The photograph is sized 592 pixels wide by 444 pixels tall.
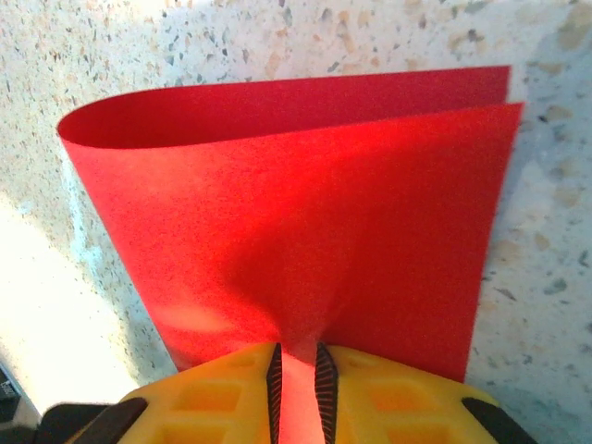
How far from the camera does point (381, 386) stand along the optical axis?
6.9cm

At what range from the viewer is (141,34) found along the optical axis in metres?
0.106

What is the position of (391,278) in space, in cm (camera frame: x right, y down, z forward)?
(1.9, 1.1, 7.4)

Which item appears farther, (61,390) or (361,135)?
(61,390)

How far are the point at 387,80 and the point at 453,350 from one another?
5.3 centimetres

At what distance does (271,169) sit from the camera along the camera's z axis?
80 mm

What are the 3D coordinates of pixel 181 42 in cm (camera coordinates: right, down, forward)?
(-3.1, -4.9, 9.6)

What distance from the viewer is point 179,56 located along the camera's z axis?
0.322ft

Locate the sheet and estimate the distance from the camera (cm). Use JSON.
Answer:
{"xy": [305, 203], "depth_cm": 7.8}

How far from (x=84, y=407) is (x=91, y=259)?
7.5 centimetres

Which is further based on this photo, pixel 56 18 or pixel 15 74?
pixel 15 74

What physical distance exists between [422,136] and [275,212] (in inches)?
1.41

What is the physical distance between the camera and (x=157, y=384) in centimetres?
6.8

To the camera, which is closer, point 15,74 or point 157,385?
point 157,385

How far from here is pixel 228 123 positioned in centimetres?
8.9

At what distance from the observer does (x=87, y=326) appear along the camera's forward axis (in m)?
0.197

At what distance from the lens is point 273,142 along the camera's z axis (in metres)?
0.077
